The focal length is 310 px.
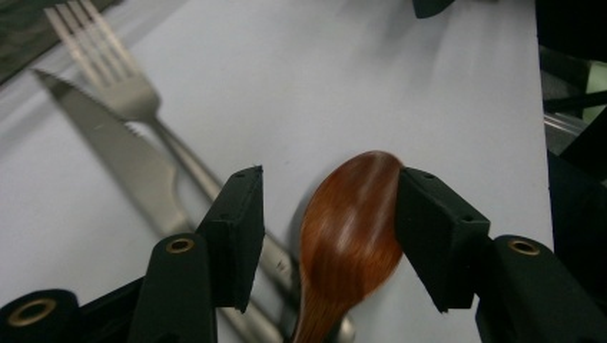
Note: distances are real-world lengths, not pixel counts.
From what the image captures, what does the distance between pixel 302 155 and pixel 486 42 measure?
0.17 m

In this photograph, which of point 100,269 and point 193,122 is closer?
point 100,269

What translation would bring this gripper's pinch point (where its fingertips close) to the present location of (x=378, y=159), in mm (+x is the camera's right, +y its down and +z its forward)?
(24, -13, 26)

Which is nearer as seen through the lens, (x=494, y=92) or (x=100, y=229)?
(x=100, y=229)

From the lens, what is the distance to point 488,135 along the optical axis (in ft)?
0.58

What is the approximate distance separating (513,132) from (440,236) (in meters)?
0.15

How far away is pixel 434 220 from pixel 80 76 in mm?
178

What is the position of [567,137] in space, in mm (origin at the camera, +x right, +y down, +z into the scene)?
(848, -108, 989)

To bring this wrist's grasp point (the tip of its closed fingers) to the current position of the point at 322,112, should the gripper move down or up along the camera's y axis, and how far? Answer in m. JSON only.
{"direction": "up", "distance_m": 0.040}

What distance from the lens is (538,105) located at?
0.647 ft

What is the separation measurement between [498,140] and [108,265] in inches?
7.96

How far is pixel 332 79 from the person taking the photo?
183 millimetres

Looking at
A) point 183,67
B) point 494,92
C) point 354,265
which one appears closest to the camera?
point 354,265

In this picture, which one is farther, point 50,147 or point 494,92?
point 494,92

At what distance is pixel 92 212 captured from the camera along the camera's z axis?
12.5cm

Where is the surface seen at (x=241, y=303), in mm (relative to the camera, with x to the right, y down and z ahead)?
(-15, 32, 74)

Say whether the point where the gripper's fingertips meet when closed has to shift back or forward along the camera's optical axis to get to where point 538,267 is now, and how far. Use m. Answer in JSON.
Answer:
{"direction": "back", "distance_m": 0.054}

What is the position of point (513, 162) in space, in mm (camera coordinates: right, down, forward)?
(116, -5, 170)

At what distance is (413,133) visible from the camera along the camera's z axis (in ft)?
0.56

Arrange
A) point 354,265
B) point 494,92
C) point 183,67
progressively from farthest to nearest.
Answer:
point 494,92, point 183,67, point 354,265

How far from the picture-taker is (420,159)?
6.40 inches

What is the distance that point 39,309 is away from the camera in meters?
0.05

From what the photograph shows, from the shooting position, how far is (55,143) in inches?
5.41

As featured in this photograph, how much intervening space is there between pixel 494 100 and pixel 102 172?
0.722 feet

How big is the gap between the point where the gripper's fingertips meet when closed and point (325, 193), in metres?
0.01

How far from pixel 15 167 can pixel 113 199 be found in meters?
0.04

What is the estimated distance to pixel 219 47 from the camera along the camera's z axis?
0.602 ft
